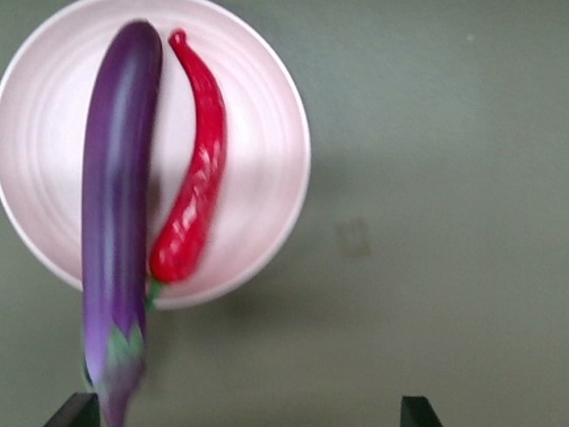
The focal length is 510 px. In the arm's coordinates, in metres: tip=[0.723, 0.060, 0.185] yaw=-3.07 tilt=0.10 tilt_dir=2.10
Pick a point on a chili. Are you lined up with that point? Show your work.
Chili: at (194, 182)
Where the gripper would land: (257, 263)
Error right in the picture ≈ -0.037 m
Error up in the picture ≈ 0.054 m
Picture right, in the arm's axes = (cos(yaw), sin(yaw)) = (cos(-3.07), sin(-3.07)) = (-0.997, -0.072)
Picture up, in the arm's axes = (-sin(yaw), cos(yaw)) = (0.072, -0.997)
Move = error right × picture right + error up × picture up = -0.037 × (-0.997, -0.072) + 0.054 × (0.072, -0.997) = (0.041, -0.051) m
Goal = tip + move = (0.723, 0.060) + (0.041, -0.051) = (0.764, 0.009) m
Distance to move = √(0.041² + (-0.051)²) = 0.065 m
Lined up (within 0.02 m)? 0.065 ≥ 0.02, so no
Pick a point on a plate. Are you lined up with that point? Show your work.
Plate: at (254, 102)
Where the gripper would land: (257, 263)
Error right in the picture ≈ 0.001 m
Error up in the picture ≈ 0.104 m
Picture right, in the arm's axes = (cos(yaw), sin(yaw)) = (cos(-3.07), sin(-3.07)) = (-0.997, -0.072)
Picture up, in the arm's axes = (-sin(yaw), cos(yaw)) = (0.072, -0.997)
Move = error right × picture right + error up × picture up = 0.001 × (-0.997, -0.072) + 0.104 × (0.072, -0.997) = (0.006, -0.104) m
Goal = tip + move = (0.723, 0.060) + (0.006, -0.104) = (0.729, -0.044) m
Distance to move = √(0.006² + (-0.104)²) = 0.104 m
Lined up (within 0.02 m)? 0.104 ≥ 0.02, so no
